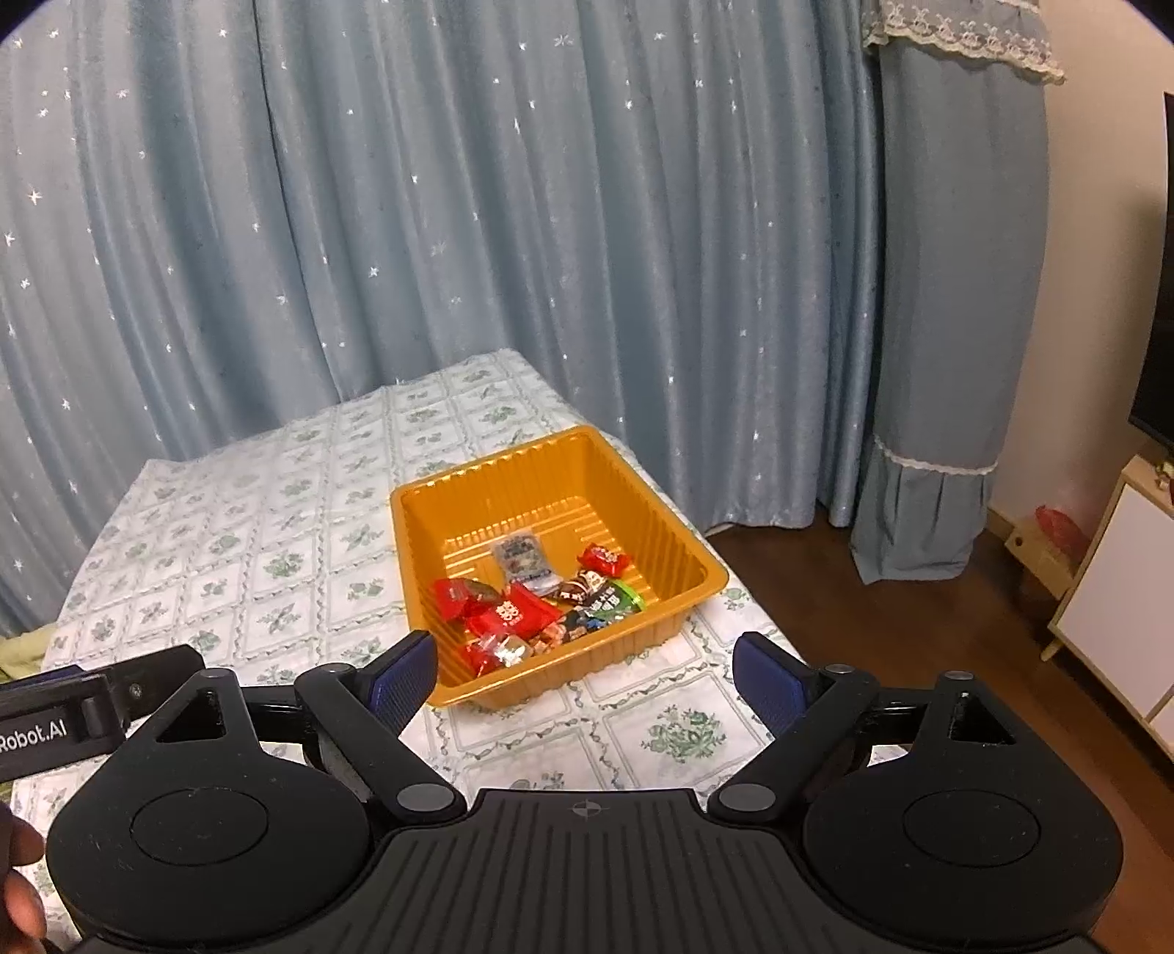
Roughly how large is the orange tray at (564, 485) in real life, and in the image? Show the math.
True size ≈ 21.4 cm
Opposite edges: (407, 612), (677, 517)
Apparent size = sqrt((677 - 407)^2 + (612 - 517)^2) = 286 px
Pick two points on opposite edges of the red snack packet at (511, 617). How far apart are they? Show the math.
True size ≈ 3.4 cm
Opposite edges: (500, 602), (528, 638)
Apparent size = sqrt((528 - 500)^2 + (638 - 602)^2) = 46 px
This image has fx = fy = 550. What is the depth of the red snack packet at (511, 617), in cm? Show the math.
Distance = focal length * true size / apparent size = 550 * 3.4 / 46 = 40.7 cm
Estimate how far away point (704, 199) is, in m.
1.012
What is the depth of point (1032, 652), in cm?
106.2
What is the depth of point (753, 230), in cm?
110.4
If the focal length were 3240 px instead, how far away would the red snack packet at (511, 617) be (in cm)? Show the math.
Distance = focal length * true size / apparent size = 3240 * 3.4 / 46 = 239.5 cm
